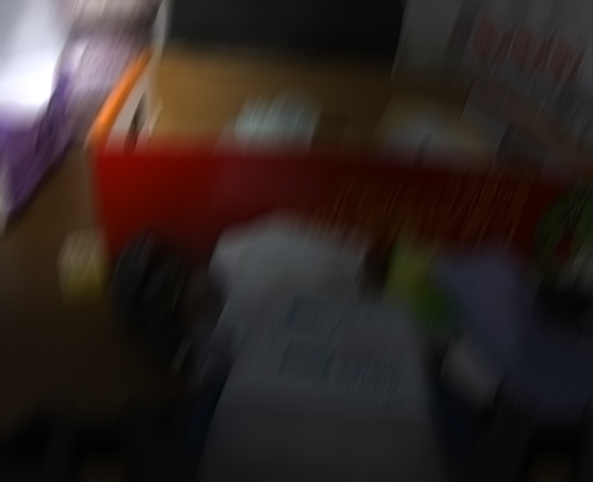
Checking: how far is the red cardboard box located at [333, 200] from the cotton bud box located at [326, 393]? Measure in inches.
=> 5.3 inches
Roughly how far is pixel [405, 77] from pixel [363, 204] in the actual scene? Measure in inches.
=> 10.1 inches
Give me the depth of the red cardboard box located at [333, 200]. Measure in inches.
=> 9.3 inches
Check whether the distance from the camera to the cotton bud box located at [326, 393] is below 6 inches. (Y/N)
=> Y
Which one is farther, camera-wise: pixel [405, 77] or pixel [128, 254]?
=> pixel [405, 77]
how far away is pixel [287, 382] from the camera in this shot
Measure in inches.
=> 4.7 inches
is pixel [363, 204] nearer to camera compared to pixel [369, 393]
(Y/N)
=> N
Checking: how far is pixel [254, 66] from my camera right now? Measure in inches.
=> 16.0 inches
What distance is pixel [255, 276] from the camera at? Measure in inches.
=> 7.8 inches
